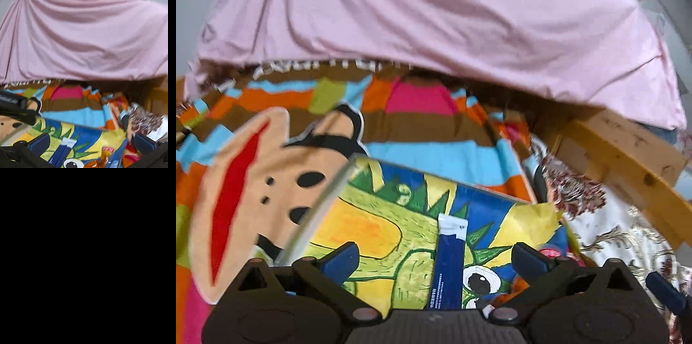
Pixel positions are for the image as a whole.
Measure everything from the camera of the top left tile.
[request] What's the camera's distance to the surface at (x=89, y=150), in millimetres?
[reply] The surface at (x=89, y=150) sits about 340 mm away.
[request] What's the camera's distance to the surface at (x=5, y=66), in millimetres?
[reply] The surface at (x=5, y=66) sits about 838 mm away.
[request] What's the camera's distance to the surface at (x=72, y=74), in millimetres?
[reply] The surface at (x=72, y=74) sits about 663 mm away.
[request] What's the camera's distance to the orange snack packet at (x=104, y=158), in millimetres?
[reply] The orange snack packet at (x=104, y=158) sits about 247 mm away.
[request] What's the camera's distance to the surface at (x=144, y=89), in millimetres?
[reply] The surface at (x=144, y=89) sits about 663 mm away.
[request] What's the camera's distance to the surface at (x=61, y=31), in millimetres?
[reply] The surface at (x=61, y=31) sits about 735 mm away.
